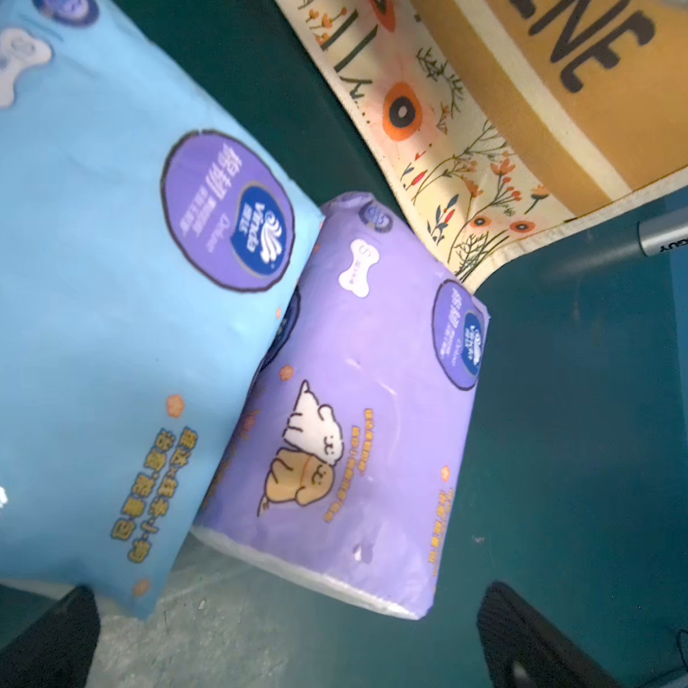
Question: Operator question: is the light blue pack seen at column 14, row 298 to the gripper's left in this view?
Answer: yes

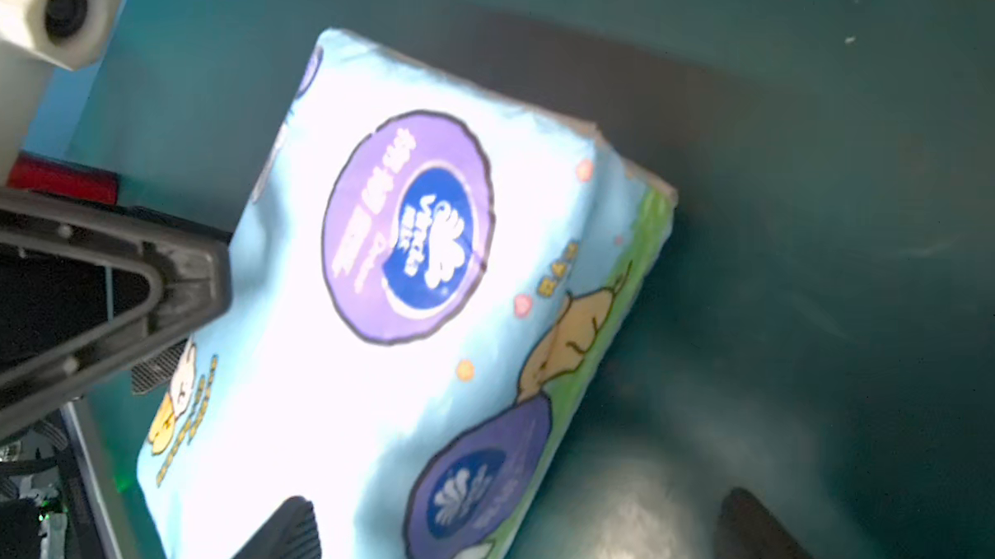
Question: Operator question: is the pack seen at column 397, row 300 to the gripper's left in this view?
Answer: yes

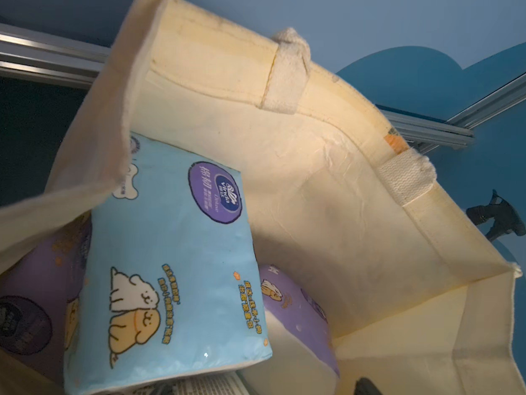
Question: Operator question: is the tissues seen at column 167, row 266 to the gripper's left in this view?
Answer: yes

